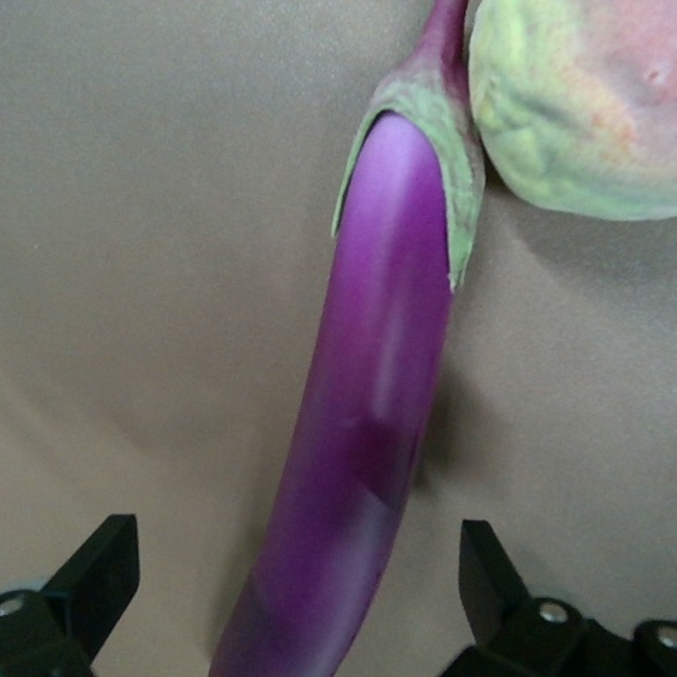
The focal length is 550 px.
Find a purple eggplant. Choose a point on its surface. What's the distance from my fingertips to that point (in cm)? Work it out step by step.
Where the fingertips would meet: pixel (300, 551), depth ≈ 16.4 cm
Purple eggplant: pixel (409, 198), depth ≈ 13.5 cm
Ahead = object depth - fingertip depth = 13.5 - 16.4 = -2.9 cm
Right of the fingertips ≈ 2.9 cm
Down from the fingertips ≈ -9.8 cm
Straight-line distance = √(ahead² + right² + down²) = √((-2.9)² + 2.9² + (-9.8)²) = 10.6 cm
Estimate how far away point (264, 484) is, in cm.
19.4
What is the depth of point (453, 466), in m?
0.178
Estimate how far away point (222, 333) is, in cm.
18.7
